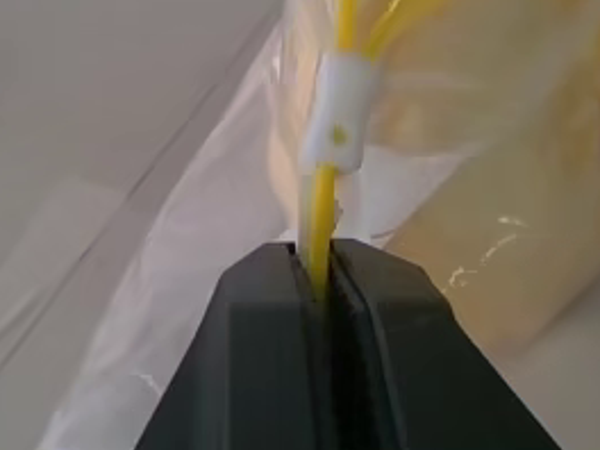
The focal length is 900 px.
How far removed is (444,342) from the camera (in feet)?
0.248

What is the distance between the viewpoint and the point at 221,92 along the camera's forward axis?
0.952 ft

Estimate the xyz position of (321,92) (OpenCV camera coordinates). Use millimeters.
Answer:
(2, -14, 93)

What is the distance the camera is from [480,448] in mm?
67

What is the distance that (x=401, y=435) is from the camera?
67mm

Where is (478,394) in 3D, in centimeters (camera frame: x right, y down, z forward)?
(1.4, 1.3, 7.1)

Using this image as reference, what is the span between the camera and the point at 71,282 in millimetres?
254

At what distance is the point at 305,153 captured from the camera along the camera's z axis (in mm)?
93

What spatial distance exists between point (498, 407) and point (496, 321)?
11.6 cm

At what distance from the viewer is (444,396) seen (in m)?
0.070

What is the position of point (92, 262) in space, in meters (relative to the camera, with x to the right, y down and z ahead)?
(-0.060, 0.011, 0.257)

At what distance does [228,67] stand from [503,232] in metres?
0.156

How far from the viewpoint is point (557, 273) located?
0.187m

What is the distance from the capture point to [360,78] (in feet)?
0.302

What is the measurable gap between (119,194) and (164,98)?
0.144 ft
